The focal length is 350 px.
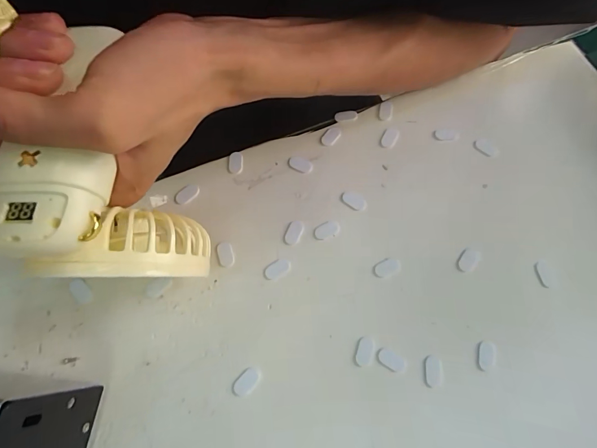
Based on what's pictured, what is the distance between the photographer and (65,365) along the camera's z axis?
22.8 centimetres

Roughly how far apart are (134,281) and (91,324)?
0.119ft

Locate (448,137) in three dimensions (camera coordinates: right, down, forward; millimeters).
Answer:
(120, -69, 275)

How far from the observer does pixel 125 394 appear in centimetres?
22.3

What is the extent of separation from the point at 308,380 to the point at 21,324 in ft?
0.62

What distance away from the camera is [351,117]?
0.28m

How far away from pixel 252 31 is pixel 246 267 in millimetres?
145

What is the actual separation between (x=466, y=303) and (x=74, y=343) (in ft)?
0.85

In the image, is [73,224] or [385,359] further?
[385,359]

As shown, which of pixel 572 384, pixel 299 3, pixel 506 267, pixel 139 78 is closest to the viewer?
pixel 139 78

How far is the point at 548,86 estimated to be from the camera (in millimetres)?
288

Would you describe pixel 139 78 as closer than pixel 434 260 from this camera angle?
Yes

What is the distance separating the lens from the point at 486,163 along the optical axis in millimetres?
267

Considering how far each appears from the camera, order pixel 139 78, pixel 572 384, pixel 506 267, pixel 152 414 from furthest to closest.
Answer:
pixel 572 384 → pixel 506 267 → pixel 152 414 → pixel 139 78

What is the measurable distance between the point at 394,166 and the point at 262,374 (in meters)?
0.17

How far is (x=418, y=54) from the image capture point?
0.23 m

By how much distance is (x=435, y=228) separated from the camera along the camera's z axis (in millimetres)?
255

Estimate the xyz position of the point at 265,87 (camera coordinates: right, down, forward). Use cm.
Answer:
(-1.7, -7.0, 18.1)

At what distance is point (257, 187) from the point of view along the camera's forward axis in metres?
0.26

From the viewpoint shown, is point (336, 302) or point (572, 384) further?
point (572, 384)

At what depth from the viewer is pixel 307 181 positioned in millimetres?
265

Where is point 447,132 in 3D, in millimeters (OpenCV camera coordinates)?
(119, -73, 277)

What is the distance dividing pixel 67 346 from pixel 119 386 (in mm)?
45
